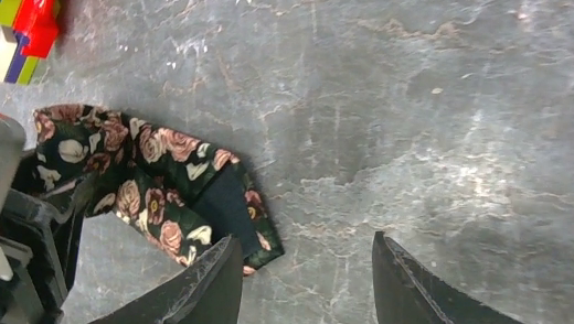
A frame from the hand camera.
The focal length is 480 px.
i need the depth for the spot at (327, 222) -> Somewhere near 8.5 inches.
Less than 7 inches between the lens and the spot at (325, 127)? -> No.
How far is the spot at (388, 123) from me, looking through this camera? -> The spot at (388, 123) sits about 7.7 inches away.
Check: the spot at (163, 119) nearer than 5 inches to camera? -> No.
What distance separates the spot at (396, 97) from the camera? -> Approximately 7.6 inches.
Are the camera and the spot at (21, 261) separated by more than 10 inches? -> No.
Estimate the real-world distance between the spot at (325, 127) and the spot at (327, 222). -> The distance is about 1.7 inches.
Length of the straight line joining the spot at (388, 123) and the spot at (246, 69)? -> Straight line: 3.6 inches.
